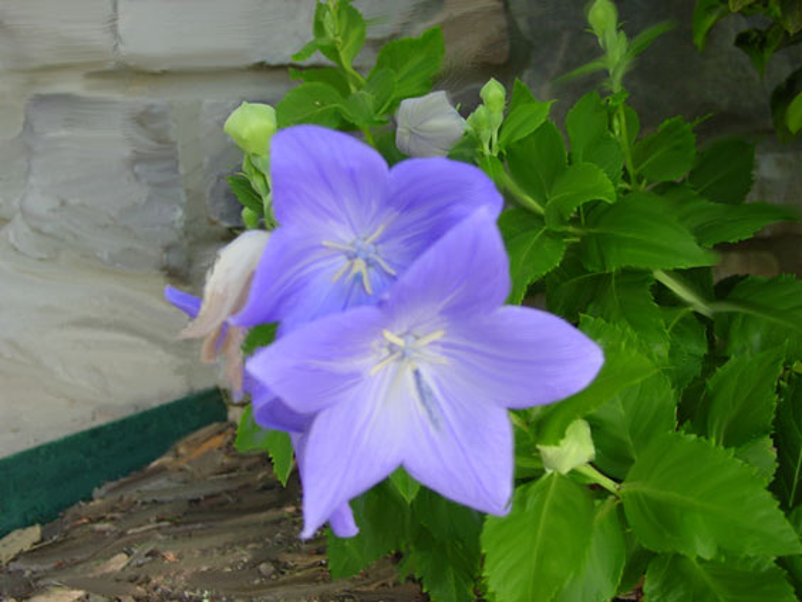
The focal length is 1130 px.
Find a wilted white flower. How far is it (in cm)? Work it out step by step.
Pixel: (226, 303)
Endpoints: (214, 360), (245, 232)
Apparent span = √((245 - 214)² + (360 - 232)²) = 132 px
True span ≈ 2.5 cm
Depth = focal length × true span / apparent span = 1130 × 2.5 / 132 = 21.4 cm
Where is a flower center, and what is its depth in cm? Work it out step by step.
Pixel: (408, 349)
Endpoints: (370, 369), (444, 335)
Apparent span = √((444 - 370)² + (369 - 335)²) = 81 px
True span ≈ 1.5 cm
Depth = focal length × true span / apparent span = 1130 × 1.5 / 81 = 20.9 cm
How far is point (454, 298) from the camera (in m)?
0.200
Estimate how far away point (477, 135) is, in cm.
28.1
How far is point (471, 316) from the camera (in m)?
0.202
